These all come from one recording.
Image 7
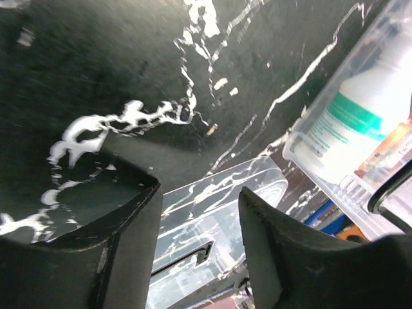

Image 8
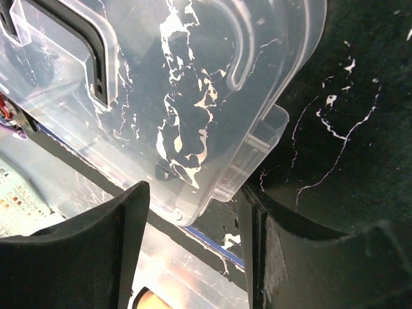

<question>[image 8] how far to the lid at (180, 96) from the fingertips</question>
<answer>Approximately 51 millimeters</answer>
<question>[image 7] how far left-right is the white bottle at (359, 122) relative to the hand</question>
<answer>Right 102 millimeters</answer>
